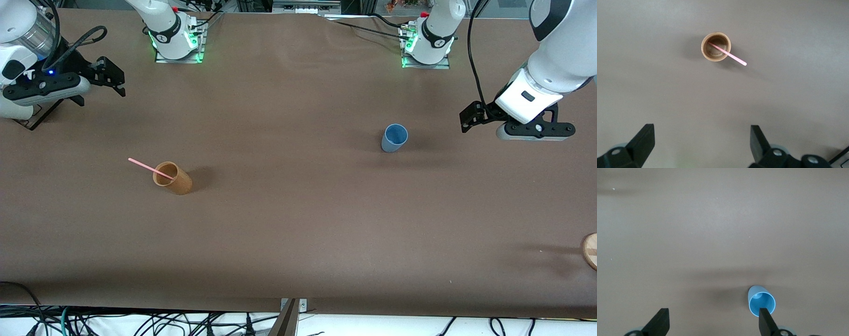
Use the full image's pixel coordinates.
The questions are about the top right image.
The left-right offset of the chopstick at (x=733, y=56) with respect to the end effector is 2.7 in to the right.
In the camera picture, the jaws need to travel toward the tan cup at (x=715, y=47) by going up.
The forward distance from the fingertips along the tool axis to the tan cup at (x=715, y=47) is 14.6 in.
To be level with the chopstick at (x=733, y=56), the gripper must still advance 13.0 in.
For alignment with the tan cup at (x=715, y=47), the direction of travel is right.
